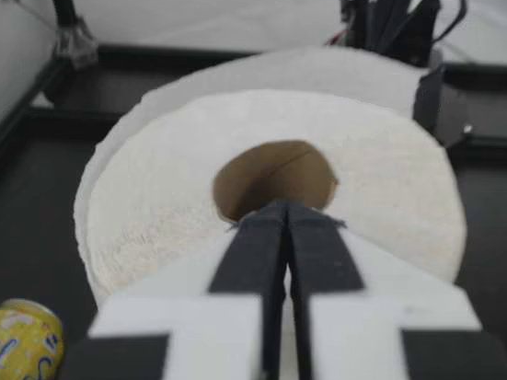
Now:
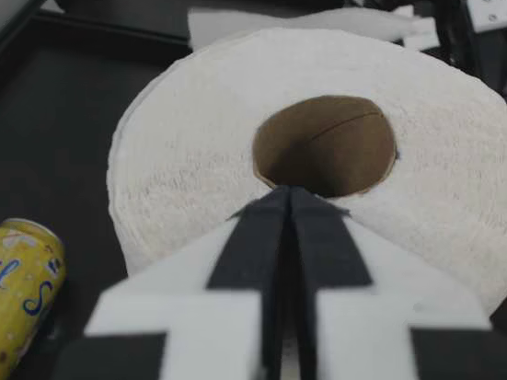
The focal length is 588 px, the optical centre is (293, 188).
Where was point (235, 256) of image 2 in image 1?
on the gripper
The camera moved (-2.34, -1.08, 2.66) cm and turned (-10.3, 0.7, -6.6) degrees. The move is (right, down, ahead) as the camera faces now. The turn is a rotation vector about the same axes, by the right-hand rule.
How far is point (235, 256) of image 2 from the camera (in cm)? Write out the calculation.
Same point in image 1: it moves with the camera, so can't triangulate
Estimated depth ≈ 7.6 cm
